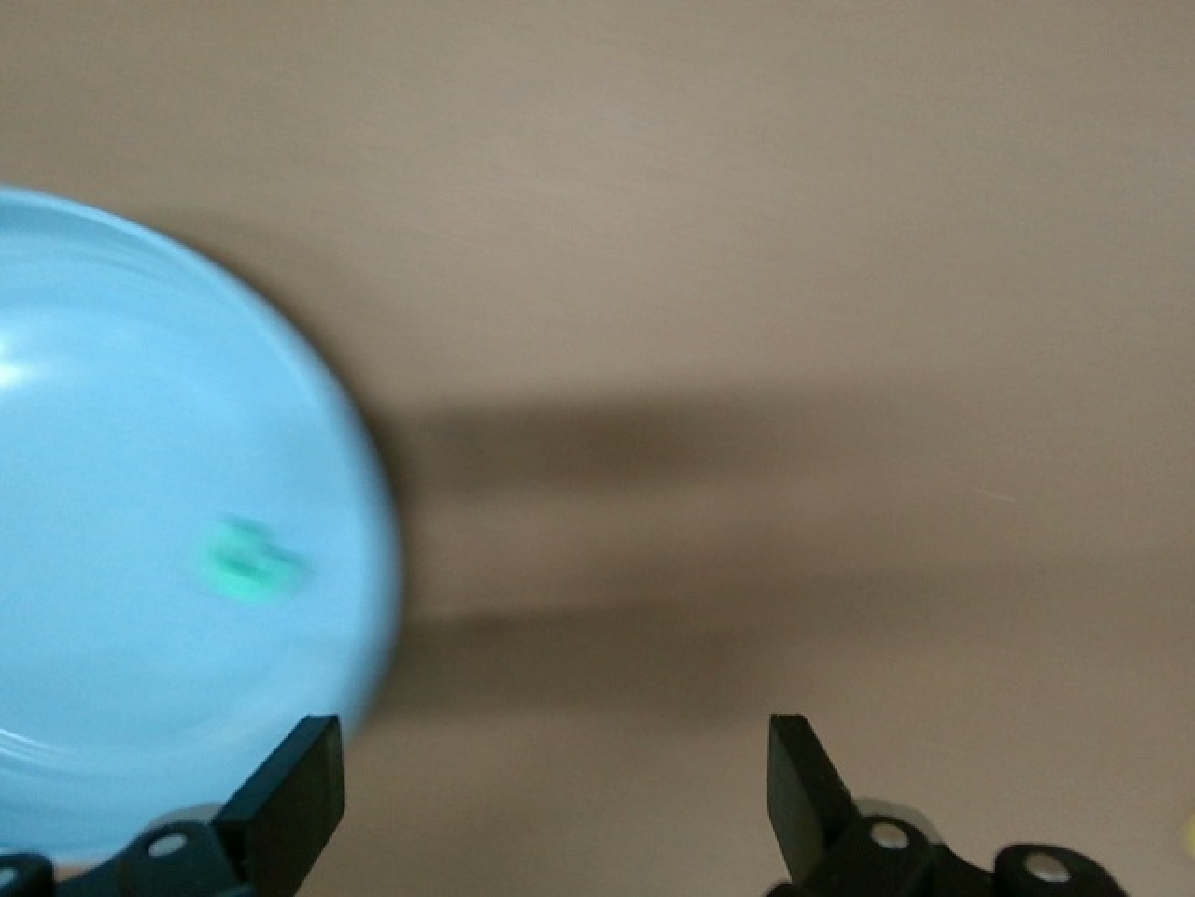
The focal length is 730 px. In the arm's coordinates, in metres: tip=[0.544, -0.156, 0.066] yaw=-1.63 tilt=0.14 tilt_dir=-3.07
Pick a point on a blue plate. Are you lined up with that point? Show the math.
Blue plate: at (200, 537)
Going straight down, the gripper lands at: (567, 595)
Gap right in the picture ≈ -0.113 m
Gap up in the picture ≈ 0.024 m
Picture right, in the arm's axes = (cos(yaw), sin(yaw)) = (cos(-1.63), sin(-1.63)) = (-0.059, -0.998)
Picture up, in the arm's axes = (-sin(yaw), cos(yaw)) = (0.998, -0.059)
Move = gap right × picture right + gap up × picture up = -0.113 × (-0.059, -0.998) + 0.024 × (0.998, -0.059) = (0.031, 0.111) m
New position = tip + move = (0.544, -0.156) + (0.031, 0.111) = (0.575, -0.045) m
Length of the move = √(0.031² + 0.111²) = 0.115 m
Lined up (within 0.02 m)? 0.115 ≥ 0.02, so no
